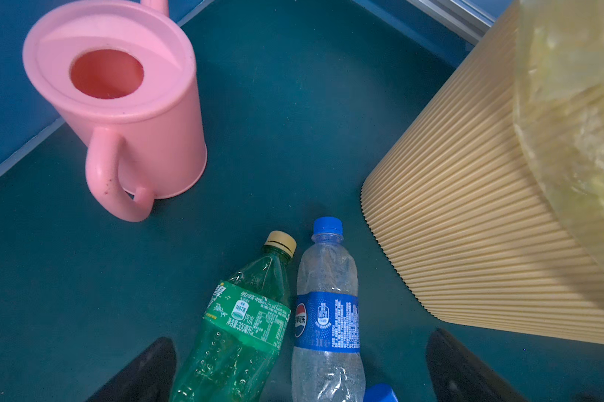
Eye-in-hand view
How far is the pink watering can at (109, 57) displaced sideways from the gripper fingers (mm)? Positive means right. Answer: -119
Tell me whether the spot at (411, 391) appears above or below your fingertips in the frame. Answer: below
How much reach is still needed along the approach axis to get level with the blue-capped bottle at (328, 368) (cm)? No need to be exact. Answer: 5
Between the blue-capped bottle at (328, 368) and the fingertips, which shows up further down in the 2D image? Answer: the blue-capped bottle at (328, 368)
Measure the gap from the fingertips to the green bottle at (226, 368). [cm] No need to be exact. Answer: 12
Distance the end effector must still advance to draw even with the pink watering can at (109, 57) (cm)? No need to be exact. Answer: 12
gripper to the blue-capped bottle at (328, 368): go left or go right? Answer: right
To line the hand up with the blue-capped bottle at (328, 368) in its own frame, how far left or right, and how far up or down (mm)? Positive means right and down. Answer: [26, 104]
